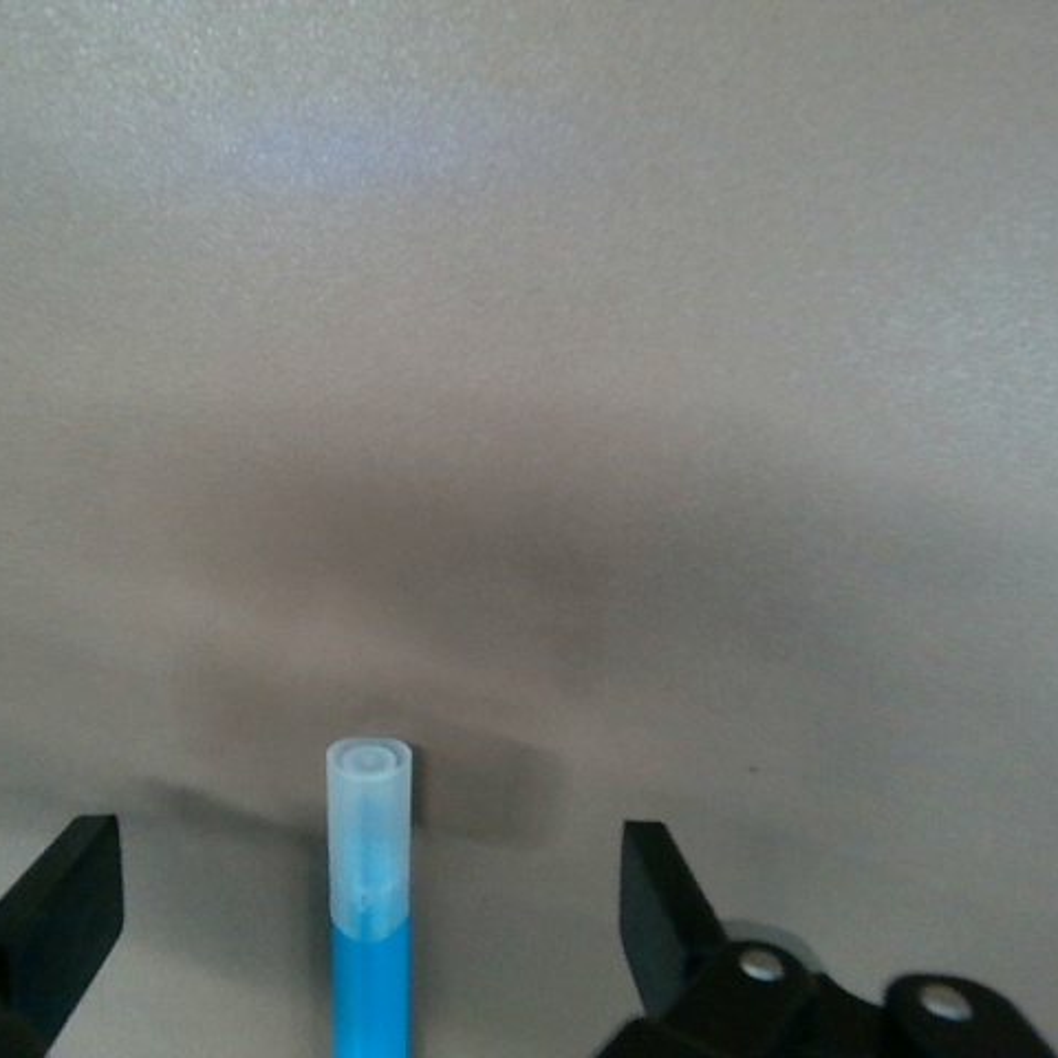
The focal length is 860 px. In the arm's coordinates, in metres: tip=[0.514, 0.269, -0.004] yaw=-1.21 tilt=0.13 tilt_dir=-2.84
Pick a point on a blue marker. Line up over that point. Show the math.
Blue marker: pixel (369, 893)
Going straight down, the gripper lands at: (381, 842)
Error right in the picture ~ -0.002 m
Error up in the picture ~ -0.007 m
Picture right, in the arm's axes = (cos(yaw), sin(yaw)) = (cos(-1.21), sin(-1.21)) = (0.353, -0.936)
Picture up, in the arm's axes = (-sin(yaw), cos(yaw)) = (0.936, 0.353)
Move = error right * picture right + error up * picture up = -0.002 * (0.353, -0.936) + (-0.007) * (0.936, 0.353) = (-0.007, -0.001) m
Target = tip + move = (0.514, 0.269) + (-0.007, -0.001) = (0.507, 0.268) m
Length of the move = sqrt((-0.007)**2 + (-0.001)**2) = 0.007 m
Lined up before the move (within 0.02 m)? 0.007 < 0.02, so yes
